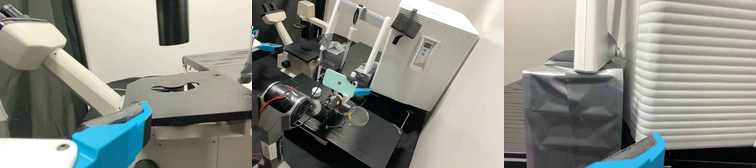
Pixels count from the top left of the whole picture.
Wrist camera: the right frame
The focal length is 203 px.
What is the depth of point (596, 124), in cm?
20.9
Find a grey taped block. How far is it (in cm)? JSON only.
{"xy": [573, 122], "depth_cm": 20.9}
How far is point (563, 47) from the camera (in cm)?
86.9
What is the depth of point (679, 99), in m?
0.188
